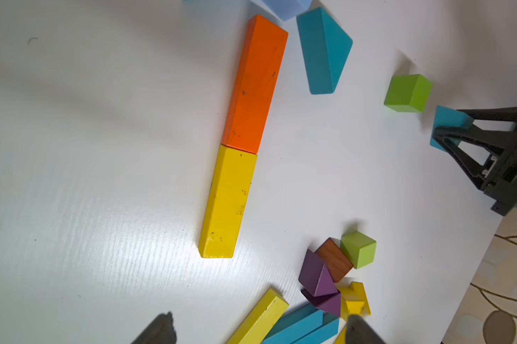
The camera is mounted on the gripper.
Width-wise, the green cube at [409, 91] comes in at 4.1 cm.
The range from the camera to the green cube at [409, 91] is 24.6 cm.
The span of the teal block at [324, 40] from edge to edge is 3.9 cm.
